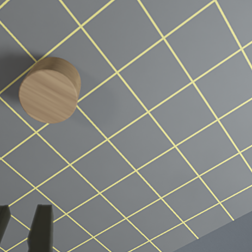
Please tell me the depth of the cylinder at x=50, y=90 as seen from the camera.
~18.6 cm.

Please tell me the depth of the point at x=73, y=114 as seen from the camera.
~23.0 cm.

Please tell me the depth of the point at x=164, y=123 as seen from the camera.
~23.9 cm.

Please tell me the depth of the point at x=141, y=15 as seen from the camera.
~19.8 cm.

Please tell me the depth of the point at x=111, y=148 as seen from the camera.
~24.7 cm.

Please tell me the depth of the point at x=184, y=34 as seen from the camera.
~20.6 cm.

